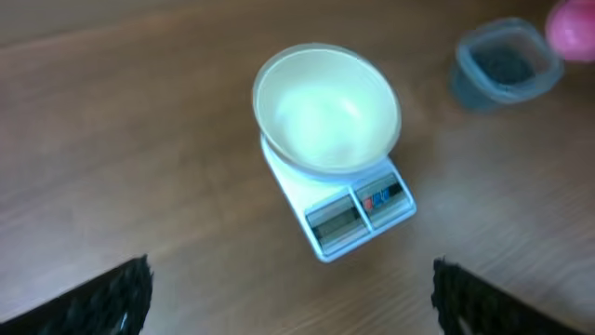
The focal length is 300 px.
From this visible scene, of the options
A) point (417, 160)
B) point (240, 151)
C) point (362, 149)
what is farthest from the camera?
point (417, 160)

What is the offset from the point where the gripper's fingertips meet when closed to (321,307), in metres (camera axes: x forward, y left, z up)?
(0.259, -0.028, -0.130)

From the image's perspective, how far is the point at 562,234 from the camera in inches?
17.07

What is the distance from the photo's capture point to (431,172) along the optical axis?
0.445m

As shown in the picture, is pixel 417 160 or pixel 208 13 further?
pixel 208 13

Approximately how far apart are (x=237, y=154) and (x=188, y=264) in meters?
0.153

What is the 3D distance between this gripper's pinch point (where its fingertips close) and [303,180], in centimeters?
29.0

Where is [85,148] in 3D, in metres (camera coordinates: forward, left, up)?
(0.391, 0.279, 0.026)

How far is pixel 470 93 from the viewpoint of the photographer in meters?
0.473

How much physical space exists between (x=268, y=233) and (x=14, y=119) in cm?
36.6

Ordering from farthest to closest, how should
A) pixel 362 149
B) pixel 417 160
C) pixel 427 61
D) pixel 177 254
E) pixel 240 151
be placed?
pixel 427 61 → pixel 417 160 → pixel 240 151 → pixel 362 149 → pixel 177 254

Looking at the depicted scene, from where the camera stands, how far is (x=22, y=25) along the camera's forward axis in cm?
42.6

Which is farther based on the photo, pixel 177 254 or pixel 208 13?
pixel 208 13

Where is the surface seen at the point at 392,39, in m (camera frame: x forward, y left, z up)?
(0.544, -0.171, 0.233)

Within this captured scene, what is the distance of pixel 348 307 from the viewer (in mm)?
358

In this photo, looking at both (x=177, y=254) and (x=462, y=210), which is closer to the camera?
(x=177, y=254)

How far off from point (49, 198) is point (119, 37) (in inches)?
10.38

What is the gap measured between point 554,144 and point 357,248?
0.395m

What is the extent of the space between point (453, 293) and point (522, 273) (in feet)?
1.384

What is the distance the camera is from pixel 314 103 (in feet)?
1.353

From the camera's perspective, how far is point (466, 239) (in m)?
0.411

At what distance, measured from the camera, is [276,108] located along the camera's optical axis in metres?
0.383

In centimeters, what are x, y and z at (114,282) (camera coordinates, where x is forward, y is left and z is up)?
(7.7, 4.7, -2.9)

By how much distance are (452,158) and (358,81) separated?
0.196 m

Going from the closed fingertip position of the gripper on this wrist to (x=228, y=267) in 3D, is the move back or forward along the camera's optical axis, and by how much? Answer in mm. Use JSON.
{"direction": "forward", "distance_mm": 262}

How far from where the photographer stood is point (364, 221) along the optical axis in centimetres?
38.3

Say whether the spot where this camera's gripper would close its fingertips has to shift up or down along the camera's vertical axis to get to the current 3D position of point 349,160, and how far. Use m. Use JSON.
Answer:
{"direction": "up", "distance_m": 0.044}
